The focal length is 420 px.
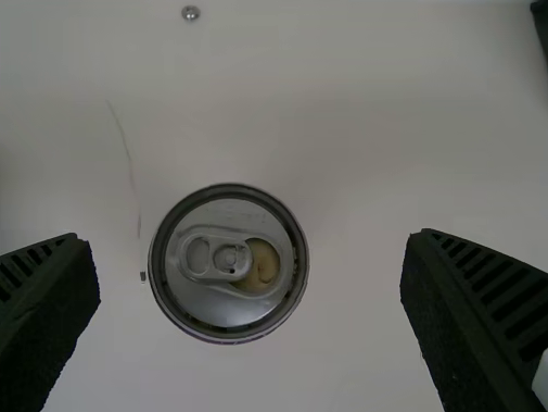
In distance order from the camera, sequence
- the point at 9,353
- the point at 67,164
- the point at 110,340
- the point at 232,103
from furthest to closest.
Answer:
the point at 232,103 > the point at 67,164 > the point at 110,340 > the point at 9,353

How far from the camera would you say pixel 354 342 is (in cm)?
29.1

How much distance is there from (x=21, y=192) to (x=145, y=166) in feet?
0.270

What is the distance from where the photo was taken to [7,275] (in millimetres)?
96

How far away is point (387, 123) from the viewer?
33.4 centimetres

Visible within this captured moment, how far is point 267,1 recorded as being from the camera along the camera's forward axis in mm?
344

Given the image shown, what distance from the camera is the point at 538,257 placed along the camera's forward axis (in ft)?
1.075

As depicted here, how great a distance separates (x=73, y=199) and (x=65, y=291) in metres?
0.205

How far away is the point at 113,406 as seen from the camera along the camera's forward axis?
0.852 ft

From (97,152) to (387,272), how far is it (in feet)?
0.731

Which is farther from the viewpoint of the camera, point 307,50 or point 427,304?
point 307,50

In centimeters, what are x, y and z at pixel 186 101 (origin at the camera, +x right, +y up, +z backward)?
(-6.5, 7.7, -31.3)

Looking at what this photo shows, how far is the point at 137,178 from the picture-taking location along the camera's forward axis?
0.966 ft

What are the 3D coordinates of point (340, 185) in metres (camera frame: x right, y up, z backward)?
(0.049, 0.015, -0.316)

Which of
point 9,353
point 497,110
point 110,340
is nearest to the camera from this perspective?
point 9,353

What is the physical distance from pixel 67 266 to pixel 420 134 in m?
0.297

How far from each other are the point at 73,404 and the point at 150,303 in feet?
0.241

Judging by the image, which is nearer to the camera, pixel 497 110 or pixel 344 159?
pixel 344 159

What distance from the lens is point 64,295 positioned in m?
0.099

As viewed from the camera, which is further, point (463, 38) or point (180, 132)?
point (463, 38)

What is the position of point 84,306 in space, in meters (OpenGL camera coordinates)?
(-0.049, -0.026, -0.110)

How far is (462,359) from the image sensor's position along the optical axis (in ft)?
0.260

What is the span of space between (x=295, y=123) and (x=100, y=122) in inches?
5.56
